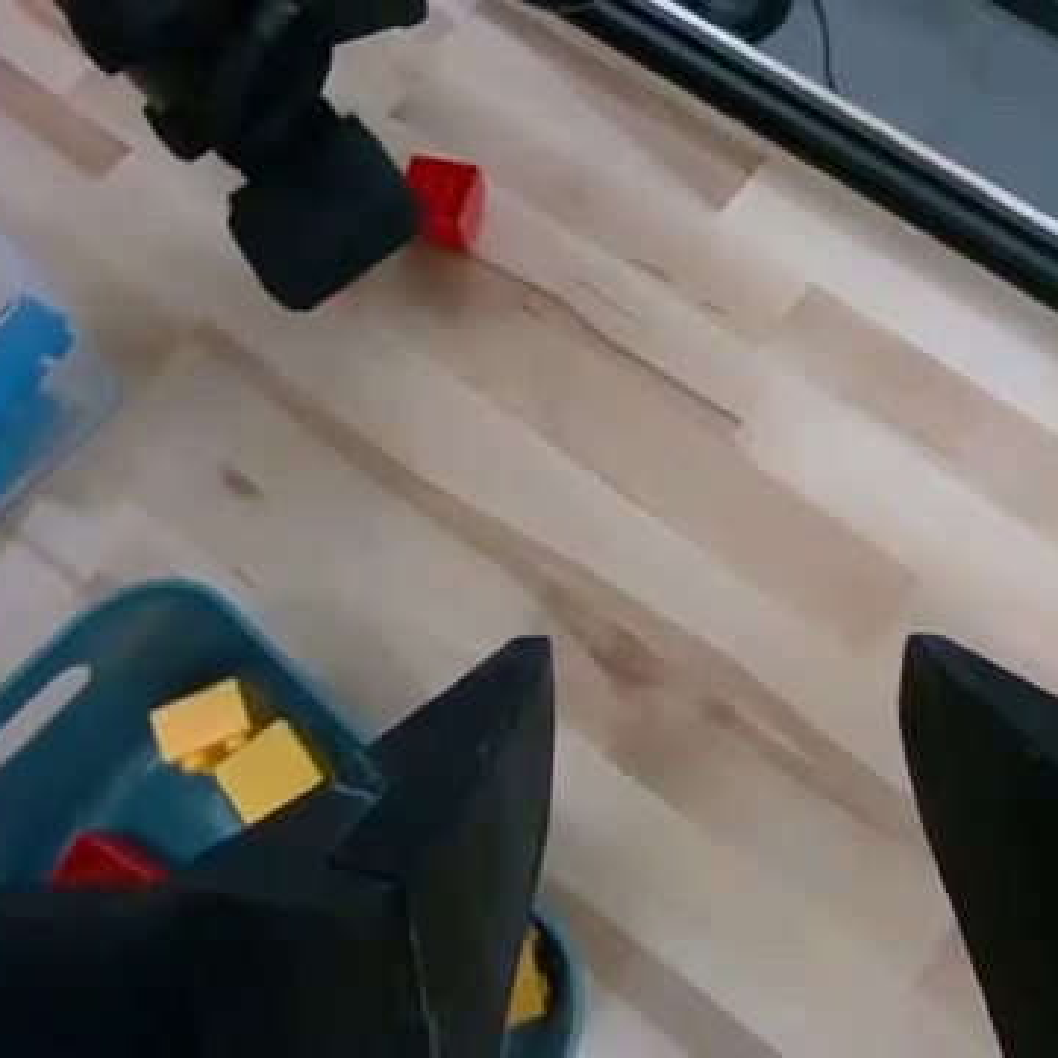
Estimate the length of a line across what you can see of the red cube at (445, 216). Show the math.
Actual size ≈ 3.8 cm
Opposite edges: (445, 160), (445, 248)
Size in pixels = 248 - 160 = 88 px
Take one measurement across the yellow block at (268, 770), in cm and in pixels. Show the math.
Actual size ≈ 3.0 cm
Opposite edges: (230, 796), (304, 748)
Size in pixels = √((304 - 230)² + (796 - 748)²) = 88 px
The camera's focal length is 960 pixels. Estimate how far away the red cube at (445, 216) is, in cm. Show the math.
Depth = focal length × actual size / size in pixels = 960 × 3.8 / 88 = 41.5 cm
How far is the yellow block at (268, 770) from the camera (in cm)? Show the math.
Depth = focal length × actual size / size in pixels = 960 × 3.0 / 88 = 32.7 cm
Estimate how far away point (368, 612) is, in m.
0.38
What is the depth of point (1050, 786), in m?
0.07
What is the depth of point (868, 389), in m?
0.41
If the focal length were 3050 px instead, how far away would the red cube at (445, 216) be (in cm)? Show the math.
Depth = focal length × actual size / size in pixels = 3050 × 3.8 / 88 = 131.7 cm
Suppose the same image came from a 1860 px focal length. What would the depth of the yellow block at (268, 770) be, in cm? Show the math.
Depth = focal length × actual size / size in pixels = 1860 × 3.0 / 88 = 63.4 cm
